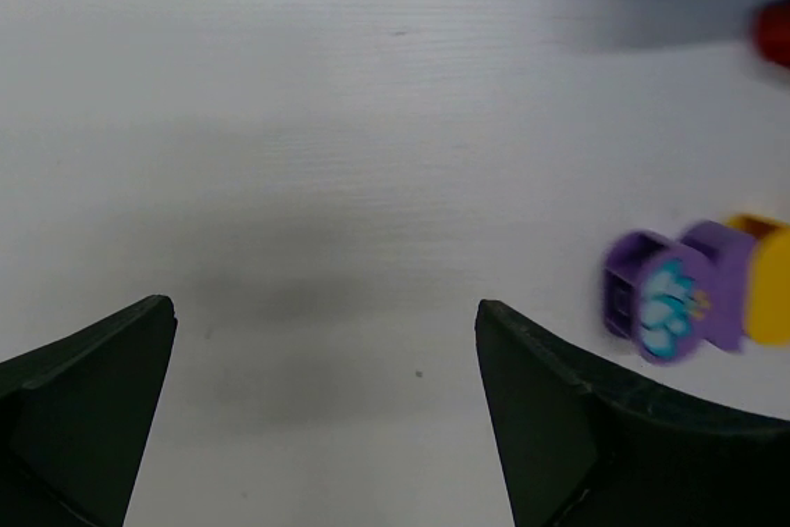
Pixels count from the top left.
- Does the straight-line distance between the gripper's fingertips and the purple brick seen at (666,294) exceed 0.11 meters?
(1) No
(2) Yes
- 2
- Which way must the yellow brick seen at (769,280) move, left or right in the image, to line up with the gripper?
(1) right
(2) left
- 2
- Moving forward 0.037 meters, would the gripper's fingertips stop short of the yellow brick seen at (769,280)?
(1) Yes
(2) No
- 1
